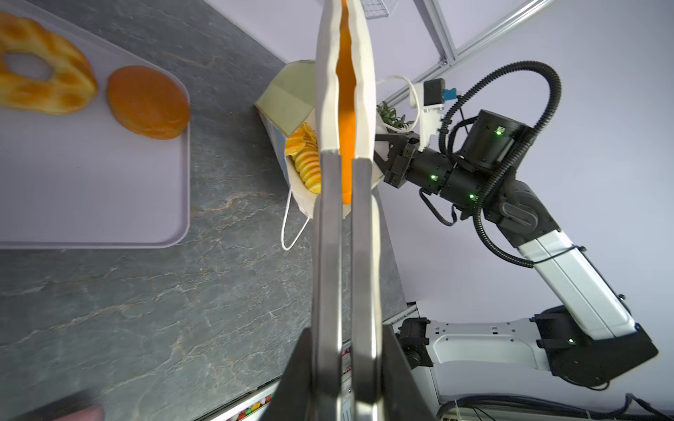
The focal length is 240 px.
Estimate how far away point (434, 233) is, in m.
0.820
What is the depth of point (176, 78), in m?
0.396
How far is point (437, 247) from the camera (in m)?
0.813
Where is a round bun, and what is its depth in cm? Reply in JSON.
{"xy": [146, 98], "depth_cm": 30.1}
